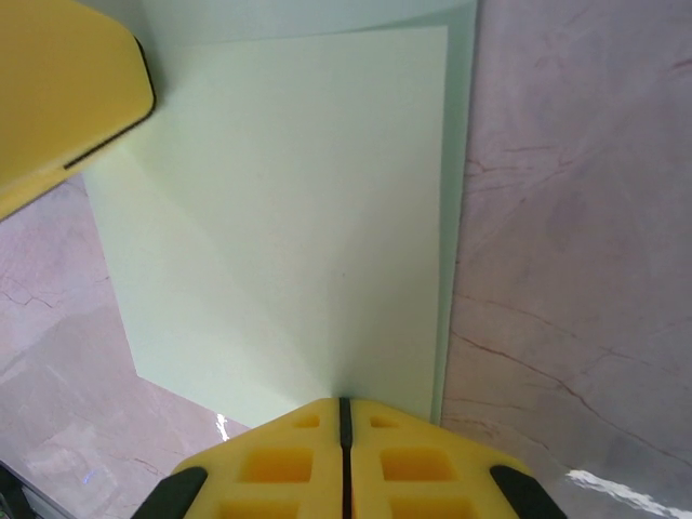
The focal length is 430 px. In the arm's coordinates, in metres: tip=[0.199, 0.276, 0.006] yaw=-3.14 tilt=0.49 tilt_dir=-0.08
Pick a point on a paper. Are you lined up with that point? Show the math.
Paper: pixel (267, 213)
Going straight down, the gripper lands at: (349, 418)
Error right in the picture ~ -0.017 m
Error up in the picture ~ 0.045 m
Picture right, in the arm's axes = (cos(yaw), sin(yaw)) = (cos(-3.14), sin(-3.14)) = (-1.000, -0.002)
Picture up, in the arm's axes = (-sin(yaw), cos(yaw)) = (0.002, -1.000)
Move = error right * picture right + error up * picture up = -0.017 * (-1.000, -0.002) + 0.045 * (0.002, -1.000) = (0.017, -0.045) m
Goal = tip + move = (0.199, 0.276) + (0.017, -0.045) = (0.216, 0.231) m
Length of the move = sqrt(0.017**2 + (-0.045)**2) = 0.048 m
Lined up (within 0.02 m)? 0.048 >= 0.02, so no
